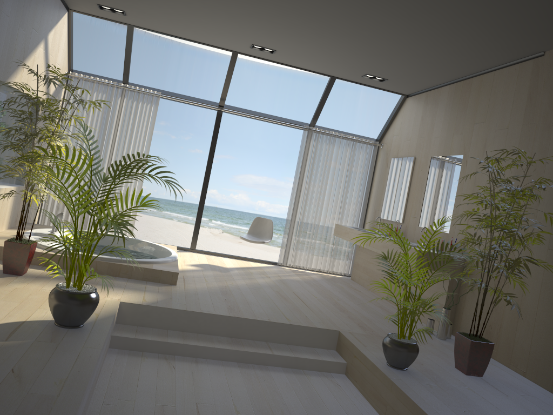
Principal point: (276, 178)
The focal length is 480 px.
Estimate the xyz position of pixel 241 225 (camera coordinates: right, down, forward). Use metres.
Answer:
(-1.25, 1.66, 17.17)

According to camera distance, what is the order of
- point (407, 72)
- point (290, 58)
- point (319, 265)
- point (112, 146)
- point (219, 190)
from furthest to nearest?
point (219, 190) → point (319, 265) → point (112, 146) → point (290, 58) → point (407, 72)

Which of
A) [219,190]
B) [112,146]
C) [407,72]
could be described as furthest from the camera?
[219,190]

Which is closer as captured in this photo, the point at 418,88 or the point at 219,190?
the point at 418,88

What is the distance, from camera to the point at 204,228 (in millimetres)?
17013

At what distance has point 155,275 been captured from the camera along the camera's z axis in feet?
14.9

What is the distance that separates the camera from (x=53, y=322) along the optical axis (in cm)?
299

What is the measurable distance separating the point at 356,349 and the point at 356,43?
3044 millimetres

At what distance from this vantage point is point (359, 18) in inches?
171

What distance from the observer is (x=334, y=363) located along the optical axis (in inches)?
150

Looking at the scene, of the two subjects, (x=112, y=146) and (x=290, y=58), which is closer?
(x=290, y=58)

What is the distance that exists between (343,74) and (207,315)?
3764 mm

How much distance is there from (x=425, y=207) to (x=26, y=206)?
15.6 feet

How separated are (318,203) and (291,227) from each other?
0.53 m

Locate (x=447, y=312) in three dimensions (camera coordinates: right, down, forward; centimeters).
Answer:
(161, 126, 449)

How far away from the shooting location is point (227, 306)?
4.18m

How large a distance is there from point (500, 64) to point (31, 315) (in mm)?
4666

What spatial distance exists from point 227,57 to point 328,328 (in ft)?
47.0

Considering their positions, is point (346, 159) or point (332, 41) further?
point (346, 159)

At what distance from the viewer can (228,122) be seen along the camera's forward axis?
1712cm

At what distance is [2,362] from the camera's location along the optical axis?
232 cm

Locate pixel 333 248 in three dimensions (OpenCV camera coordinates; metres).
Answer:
(0.85, 1.04, 7.15)

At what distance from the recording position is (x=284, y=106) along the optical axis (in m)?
17.3
